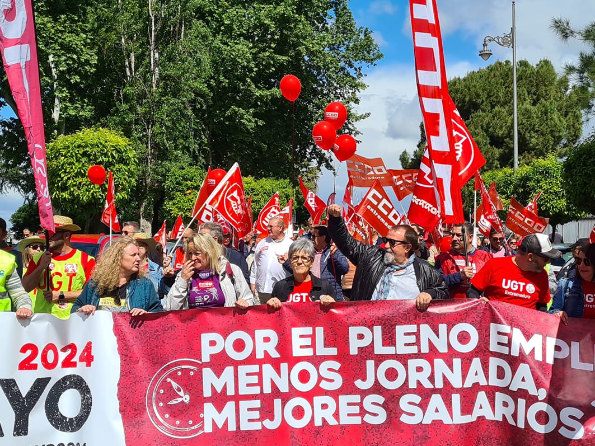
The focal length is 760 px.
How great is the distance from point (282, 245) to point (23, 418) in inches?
196

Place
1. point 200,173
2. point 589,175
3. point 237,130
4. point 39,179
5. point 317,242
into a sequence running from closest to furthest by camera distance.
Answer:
point 39,179 < point 317,242 < point 589,175 < point 200,173 < point 237,130

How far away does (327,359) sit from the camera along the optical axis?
18.4 feet

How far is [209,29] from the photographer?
30.7m

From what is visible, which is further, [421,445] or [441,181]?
[441,181]

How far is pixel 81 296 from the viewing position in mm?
6081

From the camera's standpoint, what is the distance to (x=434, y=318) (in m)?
5.56

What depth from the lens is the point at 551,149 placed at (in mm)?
48846

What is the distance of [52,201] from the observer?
2593 centimetres

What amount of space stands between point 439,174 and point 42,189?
3744mm

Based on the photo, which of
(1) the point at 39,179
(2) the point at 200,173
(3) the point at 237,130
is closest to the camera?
(1) the point at 39,179

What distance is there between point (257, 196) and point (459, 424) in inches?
880

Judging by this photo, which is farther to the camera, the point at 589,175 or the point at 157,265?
the point at 589,175

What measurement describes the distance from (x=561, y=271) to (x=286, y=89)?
420 inches

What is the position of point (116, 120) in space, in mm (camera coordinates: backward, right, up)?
(-28775, -6777, 3870)

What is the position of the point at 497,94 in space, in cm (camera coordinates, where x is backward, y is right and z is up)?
(-5113, 1364, 879)

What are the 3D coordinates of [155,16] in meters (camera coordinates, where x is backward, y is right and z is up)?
(-29.18, -5.46, 7.96)

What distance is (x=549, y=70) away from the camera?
52538 millimetres

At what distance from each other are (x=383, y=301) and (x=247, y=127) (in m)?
28.0

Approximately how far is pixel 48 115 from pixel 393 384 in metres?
25.8

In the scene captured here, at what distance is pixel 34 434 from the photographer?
5.42m

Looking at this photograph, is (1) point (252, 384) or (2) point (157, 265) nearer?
(1) point (252, 384)

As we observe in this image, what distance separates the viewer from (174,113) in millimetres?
28347
